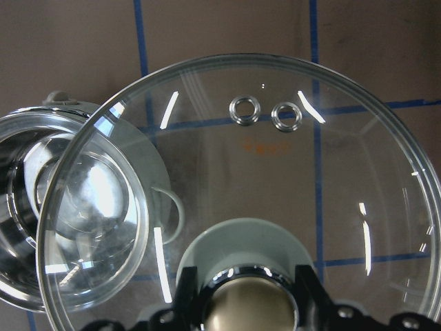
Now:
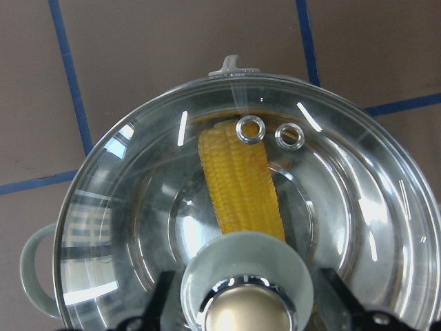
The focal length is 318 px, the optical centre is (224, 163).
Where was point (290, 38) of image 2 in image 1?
[133, 72]
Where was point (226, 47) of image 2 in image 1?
[89, 72]
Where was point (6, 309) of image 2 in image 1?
out of view
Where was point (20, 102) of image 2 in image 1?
out of view
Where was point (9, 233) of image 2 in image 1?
out of view
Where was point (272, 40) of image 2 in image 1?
[120, 72]
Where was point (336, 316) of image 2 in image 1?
on the gripper
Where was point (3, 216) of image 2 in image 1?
out of view
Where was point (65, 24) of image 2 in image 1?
out of view
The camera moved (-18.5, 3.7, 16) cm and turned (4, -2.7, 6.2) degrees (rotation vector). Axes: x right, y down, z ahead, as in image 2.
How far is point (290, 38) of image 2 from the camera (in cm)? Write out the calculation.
Same point in image 1: (133, 72)
Lens distortion: small
With the camera's turn undone = (133, 72) rotated by (-4, 2.7, -6.2) degrees = (143, 106)
Disparity in x = 143 - 290 = -147 px
Pixels from centre = 143 - 224 = -81 px
Depth = (focal length · move right - pixels from centre · move ahead) / disparity = (318 · (-18.5) - (-81) · 16) / (-147) = (-5883 - (-1296)) / (-147) = -4587 / (-147) = 31.2 cm
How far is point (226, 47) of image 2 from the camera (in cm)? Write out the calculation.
Same point in image 1: (89, 72)
Lens distortion: small
With the camera's turn undone = (89, 72) rotated by (-4, 2.7, -6.2) degrees = (101, 111)
Disparity in x = 101 - 226 = -125 px
Pixels from centre = 101 - 224 = -123 px
Depth = (focal length · move right - pixels from centre · move ahead) / disparity = (318 · (-18.5) - (-123) · 16) / (-125) = (-5883 - (-1968)) / (-125) = -3915 / (-125) = 31.3 cm
